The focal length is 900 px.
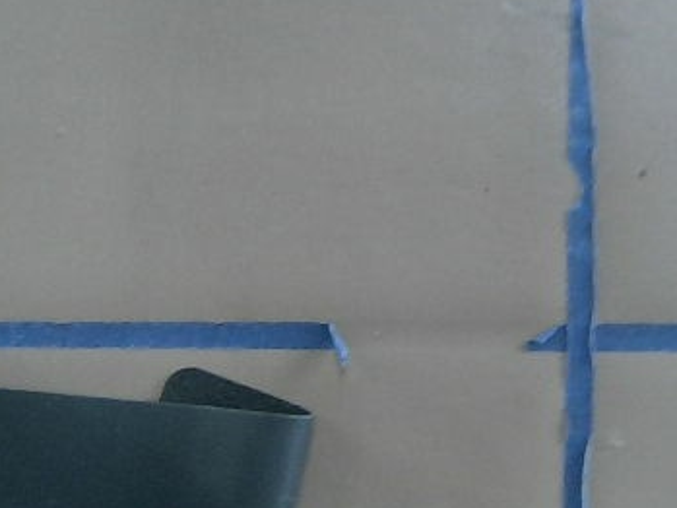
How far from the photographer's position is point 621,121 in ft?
1.03

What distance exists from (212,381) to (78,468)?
0.192 feet

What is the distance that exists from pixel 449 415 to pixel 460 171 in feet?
0.29

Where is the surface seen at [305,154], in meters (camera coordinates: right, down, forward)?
(-0.012, -0.036, 0.332)

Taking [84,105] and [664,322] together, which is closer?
[664,322]

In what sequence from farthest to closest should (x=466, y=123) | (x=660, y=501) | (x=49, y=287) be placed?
(x=49, y=287)
(x=466, y=123)
(x=660, y=501)

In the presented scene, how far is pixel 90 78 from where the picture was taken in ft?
1.15

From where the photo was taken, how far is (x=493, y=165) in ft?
1.05

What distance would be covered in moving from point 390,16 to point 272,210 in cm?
8.3

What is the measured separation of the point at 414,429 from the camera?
31.5cm

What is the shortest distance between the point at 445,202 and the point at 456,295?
0.03m

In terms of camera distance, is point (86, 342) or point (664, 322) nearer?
point (664, 322)

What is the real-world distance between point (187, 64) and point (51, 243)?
84mm

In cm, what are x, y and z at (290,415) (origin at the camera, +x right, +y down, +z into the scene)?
(-1.7, 5.6, 31.1)

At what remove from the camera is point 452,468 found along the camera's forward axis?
0.31 metres

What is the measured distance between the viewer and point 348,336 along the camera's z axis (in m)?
0.32

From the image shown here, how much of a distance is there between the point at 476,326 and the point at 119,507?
144mm

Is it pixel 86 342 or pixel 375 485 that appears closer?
pixel 375 485

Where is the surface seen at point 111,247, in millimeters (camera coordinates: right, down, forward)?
(-84, -2, 342)

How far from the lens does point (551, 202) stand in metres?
0.31

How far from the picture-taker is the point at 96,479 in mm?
330

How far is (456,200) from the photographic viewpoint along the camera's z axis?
321mm

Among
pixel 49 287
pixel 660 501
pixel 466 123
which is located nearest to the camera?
pixel 660 501
